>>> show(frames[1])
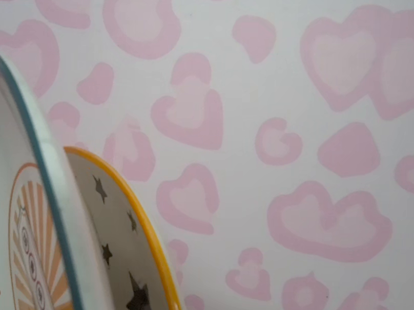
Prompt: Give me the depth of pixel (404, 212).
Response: 34.0 centimeters

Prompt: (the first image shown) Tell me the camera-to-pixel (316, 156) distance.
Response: 33.2 centimeters

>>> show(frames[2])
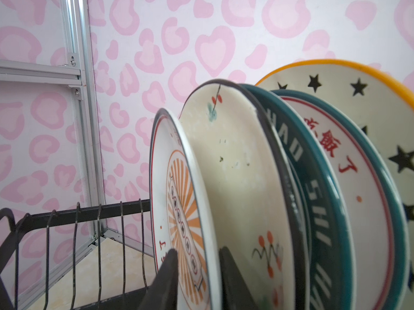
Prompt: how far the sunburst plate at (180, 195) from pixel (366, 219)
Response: 11.7 centimeters

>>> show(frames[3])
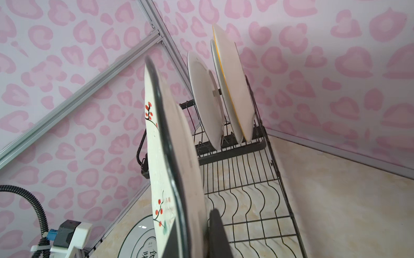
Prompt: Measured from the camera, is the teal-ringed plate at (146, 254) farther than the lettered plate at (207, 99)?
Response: Yes

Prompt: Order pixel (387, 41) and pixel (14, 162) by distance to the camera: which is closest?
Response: Pixel (387, 41)

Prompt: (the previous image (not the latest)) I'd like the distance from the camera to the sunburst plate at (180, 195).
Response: 14.1 centimeters

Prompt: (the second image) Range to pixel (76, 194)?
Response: 44.9 centimeters

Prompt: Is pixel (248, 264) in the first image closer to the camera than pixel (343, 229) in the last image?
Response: Yes

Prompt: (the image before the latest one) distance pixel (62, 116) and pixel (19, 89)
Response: 8.5 centimeters

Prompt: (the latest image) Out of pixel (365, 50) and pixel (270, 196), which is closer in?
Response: Pixel (365, 50)

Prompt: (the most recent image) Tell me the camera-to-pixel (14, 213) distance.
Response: 50.8 centimeters

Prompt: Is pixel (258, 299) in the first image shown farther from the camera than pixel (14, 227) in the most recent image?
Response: No

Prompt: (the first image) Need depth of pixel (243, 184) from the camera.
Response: 33.1 centimeters

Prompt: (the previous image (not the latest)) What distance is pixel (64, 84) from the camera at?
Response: 36.4 centimeters

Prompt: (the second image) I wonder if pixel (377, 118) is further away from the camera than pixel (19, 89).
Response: No

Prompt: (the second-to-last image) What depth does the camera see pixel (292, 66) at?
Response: 15.6 centimeters

